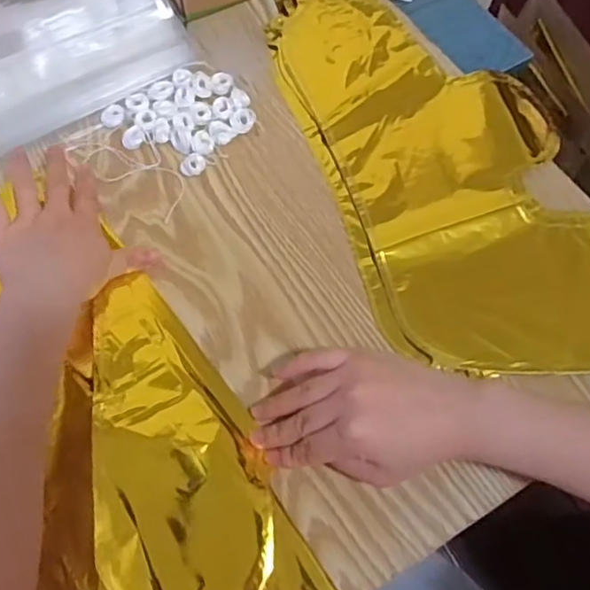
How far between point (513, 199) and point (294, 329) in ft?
0.670

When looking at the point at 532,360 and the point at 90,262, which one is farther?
the point at 532,360

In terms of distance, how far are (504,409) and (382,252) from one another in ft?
0.496

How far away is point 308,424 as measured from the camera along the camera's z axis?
40.1 centimetres

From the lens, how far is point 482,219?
19.47 inches

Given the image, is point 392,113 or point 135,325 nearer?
point 135,325

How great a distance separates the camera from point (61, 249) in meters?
0.401

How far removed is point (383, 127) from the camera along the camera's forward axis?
1.711ft

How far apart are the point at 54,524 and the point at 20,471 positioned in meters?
0.100

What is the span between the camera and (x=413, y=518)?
1.367 ft

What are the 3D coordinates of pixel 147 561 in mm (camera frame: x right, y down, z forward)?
(-89, 158, 378)

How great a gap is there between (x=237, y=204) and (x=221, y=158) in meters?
0.047

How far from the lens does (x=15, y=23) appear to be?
0.538m

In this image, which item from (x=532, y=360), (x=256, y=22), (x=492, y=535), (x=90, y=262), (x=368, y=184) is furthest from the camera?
(x=492, y=535)

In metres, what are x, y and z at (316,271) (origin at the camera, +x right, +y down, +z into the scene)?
(0.015, -0.019, 0.476)

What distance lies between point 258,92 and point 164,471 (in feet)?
1.066

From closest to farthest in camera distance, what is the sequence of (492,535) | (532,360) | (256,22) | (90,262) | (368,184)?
(90,262) < (532,360) < (368,184) < (256,22) < (492,535)

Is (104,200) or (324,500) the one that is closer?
(324,500)

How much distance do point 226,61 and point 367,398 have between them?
33.3 cm

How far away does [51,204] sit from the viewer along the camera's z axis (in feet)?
1.415

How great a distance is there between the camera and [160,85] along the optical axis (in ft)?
1.720

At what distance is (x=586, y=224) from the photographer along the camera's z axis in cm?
50.5

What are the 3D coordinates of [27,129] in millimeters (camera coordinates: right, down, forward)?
(-231, -143, 510)
